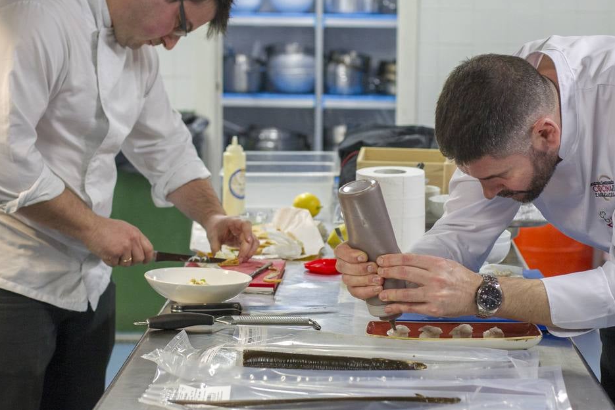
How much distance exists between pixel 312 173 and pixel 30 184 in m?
1.77

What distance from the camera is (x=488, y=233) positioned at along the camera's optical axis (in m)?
1.93

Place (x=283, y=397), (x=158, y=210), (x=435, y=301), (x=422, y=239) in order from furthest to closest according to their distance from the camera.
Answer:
(x=158, y=210)
(x=422, y=239)
(x=435, y=301)
(x=283, y=397)

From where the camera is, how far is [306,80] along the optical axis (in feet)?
20.6

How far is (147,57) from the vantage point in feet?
7.86

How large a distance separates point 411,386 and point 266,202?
2.30 metres

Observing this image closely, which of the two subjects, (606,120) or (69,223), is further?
(69,223)

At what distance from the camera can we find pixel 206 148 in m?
4.82

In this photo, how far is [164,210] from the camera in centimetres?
441

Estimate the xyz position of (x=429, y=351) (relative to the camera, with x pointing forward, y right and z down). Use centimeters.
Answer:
(154, 21, 25)

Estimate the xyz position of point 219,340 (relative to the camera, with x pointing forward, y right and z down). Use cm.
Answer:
(166, -16, 25)

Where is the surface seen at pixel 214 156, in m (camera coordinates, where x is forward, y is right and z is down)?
(4.89, -0.50, -0.27)

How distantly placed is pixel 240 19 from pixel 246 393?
5.14 meters

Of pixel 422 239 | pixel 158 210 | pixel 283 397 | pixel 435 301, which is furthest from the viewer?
pixel 158 210

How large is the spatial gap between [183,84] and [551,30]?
2090 millimetres

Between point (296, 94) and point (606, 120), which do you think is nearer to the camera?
point (606, 120)

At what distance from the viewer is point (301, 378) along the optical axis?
1.40 metres

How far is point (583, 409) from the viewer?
4.38 feet

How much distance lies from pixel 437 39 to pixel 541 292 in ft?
12.1

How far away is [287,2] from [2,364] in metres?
4.55

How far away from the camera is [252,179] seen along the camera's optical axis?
3.63 meters

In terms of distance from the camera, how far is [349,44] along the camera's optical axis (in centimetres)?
689

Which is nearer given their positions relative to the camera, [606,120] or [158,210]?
[606,120]
